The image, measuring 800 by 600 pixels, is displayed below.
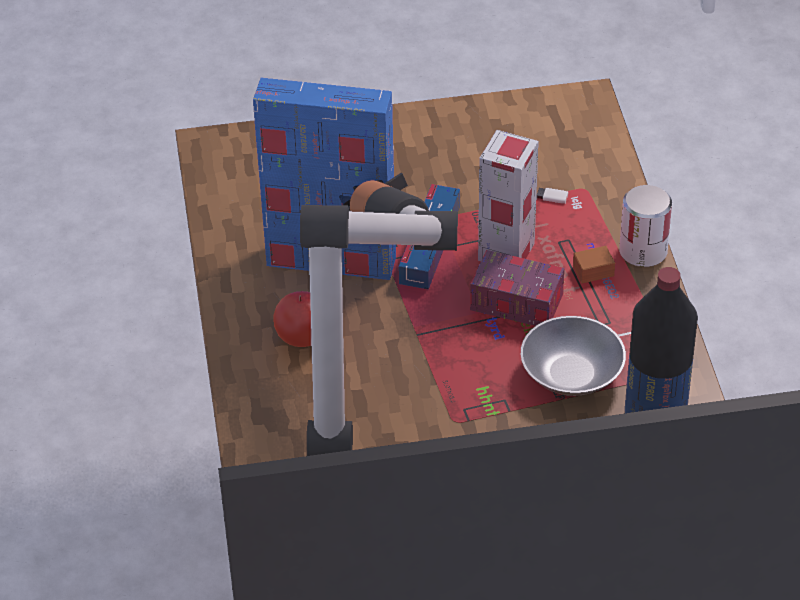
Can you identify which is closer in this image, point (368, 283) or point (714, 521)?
point (714, 521)

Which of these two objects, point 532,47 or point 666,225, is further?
point 532,47

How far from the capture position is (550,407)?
3.17 m

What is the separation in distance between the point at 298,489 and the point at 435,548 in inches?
8.70

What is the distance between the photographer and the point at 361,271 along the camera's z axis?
3356mm

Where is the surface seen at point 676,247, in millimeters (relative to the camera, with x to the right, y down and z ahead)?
(562, -107, 4471)

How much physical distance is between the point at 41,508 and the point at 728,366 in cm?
133.2

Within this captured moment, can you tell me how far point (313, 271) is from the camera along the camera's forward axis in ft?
9.13

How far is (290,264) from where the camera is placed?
3.37 metres

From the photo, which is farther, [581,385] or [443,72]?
[443,72]

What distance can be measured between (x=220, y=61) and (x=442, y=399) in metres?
1.91

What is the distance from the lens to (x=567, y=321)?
3.24 meters

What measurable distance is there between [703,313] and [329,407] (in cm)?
162.3

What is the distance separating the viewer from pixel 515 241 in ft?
10.90

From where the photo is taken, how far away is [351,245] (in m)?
3.32

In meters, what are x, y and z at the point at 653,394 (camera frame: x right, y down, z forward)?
(0.349, 0.130, 3.026)

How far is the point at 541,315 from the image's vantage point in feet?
10.71
